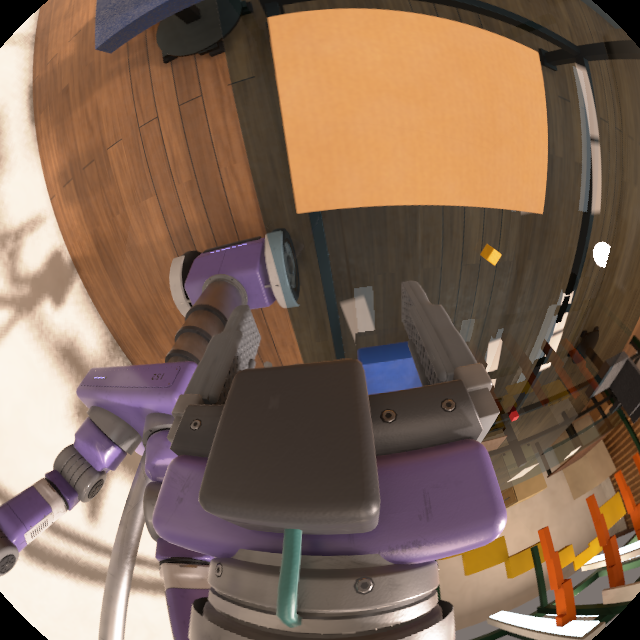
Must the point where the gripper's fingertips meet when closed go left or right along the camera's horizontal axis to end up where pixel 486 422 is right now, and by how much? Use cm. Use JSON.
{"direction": "right", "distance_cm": 5.2}

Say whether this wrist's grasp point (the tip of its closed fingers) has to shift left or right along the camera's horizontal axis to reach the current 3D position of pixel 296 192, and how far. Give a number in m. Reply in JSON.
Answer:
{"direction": "left", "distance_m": 0.030}

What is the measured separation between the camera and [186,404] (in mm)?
91

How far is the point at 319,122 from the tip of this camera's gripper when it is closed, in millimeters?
212

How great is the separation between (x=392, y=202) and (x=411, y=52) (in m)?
0.194

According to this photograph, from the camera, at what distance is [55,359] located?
3.280 feet

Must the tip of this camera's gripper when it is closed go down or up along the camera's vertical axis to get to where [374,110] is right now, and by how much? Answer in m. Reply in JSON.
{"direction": "up", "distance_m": 0.219}

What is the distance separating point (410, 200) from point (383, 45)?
0.642 ft

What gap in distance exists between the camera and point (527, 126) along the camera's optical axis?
17.9 centimetres

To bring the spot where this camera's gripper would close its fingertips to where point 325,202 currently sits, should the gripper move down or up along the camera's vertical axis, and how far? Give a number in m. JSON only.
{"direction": "up", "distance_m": 0.128}

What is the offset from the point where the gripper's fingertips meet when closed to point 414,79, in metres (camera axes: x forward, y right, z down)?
(0.015, 0.099, -0.258)

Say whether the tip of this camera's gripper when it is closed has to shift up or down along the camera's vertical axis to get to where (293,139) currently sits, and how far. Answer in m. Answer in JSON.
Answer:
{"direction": "up", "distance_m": 0.189}

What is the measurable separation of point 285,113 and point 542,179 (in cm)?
35.1

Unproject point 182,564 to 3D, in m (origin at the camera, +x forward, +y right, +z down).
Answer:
(0.181, -0.178, 0.317)

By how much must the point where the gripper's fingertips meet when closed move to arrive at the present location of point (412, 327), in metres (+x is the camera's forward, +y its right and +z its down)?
(-0.028, 0.046, 0.009)

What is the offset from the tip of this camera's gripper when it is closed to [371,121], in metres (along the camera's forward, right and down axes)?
(0.051, 0.051, -0.208)

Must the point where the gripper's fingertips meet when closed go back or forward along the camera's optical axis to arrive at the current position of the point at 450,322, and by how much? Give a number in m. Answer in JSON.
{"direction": "back", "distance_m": 0.052}

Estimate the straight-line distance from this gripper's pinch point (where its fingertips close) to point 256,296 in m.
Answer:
0.847

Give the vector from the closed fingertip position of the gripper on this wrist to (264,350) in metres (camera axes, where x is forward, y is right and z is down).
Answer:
(1.467, -0.368, 0.205)

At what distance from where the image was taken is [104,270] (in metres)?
1.256
